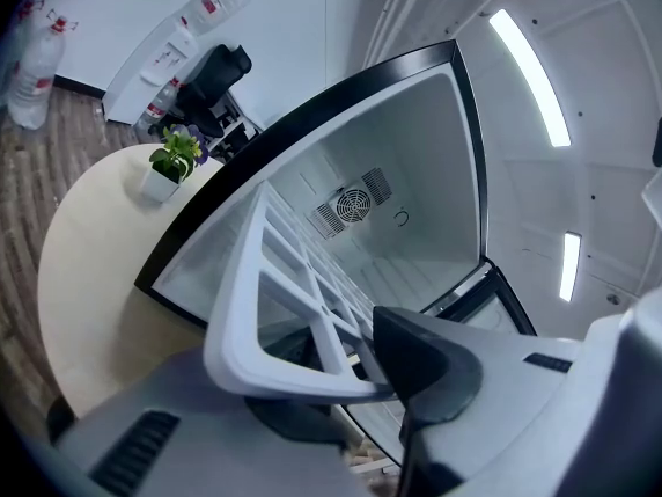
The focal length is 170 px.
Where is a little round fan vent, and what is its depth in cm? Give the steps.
Position in the image: (352, 206)
Edge pixels: (353, 189), (353, 223)
Apparent size = 223 − 189 = 34 px
Physical size ≈ 8.2 cm
Distance from the camera = focal length × physical size / apparent size = 170 × 8.2 / 34 = 41.0 cm
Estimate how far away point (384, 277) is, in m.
0.43
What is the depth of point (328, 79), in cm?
270.5
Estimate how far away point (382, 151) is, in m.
0.36
